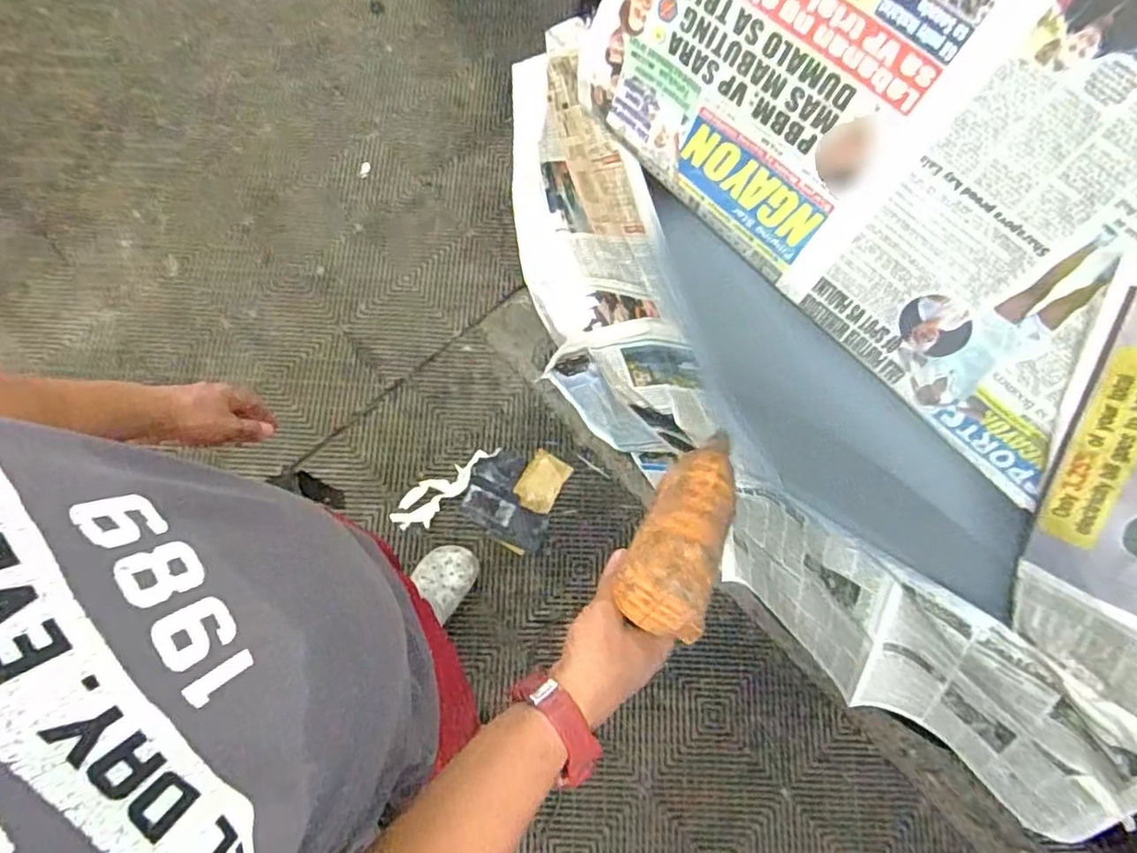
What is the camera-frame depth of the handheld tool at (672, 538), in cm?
54.2
